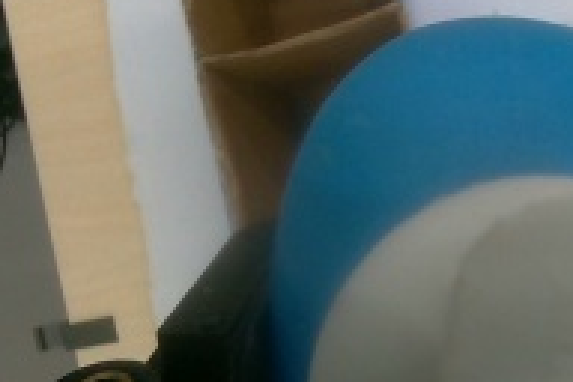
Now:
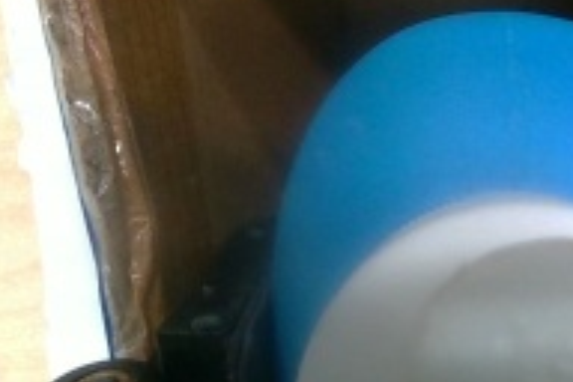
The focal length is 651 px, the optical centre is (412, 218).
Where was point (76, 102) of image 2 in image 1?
[215, 152]
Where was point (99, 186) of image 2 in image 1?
[222, 173]
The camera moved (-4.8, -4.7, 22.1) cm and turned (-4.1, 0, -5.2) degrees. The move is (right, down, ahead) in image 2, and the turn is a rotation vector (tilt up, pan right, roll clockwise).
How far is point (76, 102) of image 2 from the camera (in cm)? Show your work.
In image 1: (215, 152)
Lens distortion: small
With the camera's turn undone = (215, 152) rotated by (4.1, 0, 5.2) degrees = (222, 87)
Shift in x = 222 - 76 = 146 px
Pixels from centre = 222 - 412 = -190 px
Depth = (focal length * move right - pixels from centre * move ahead) / shift = (651 * (-4.8) - (-190) * 22.1) / 146 = (-3124.8 - (-4199)) / 146 = 1074.2 / 146 = 7.4 cm
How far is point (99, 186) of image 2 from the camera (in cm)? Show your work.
In image 1: (222, 173)
Lens distortion: small
With the camera's turn undone = (222, 173) rotated by (4.1, 0, 5.2) degrees = (227, 109)
Shift in x = 227 - 99 = 128 px
Pixels from centre = 227 - 412 = -185 px
Depth = (focal length * move right - pixels from centre * move ahead) / shift = (651 * (-4.8) - (-185) * 22.1) / 128 = (-3124.8 - (-4088.5)) / 128 = 963.7 / 128 = 7.5 cm
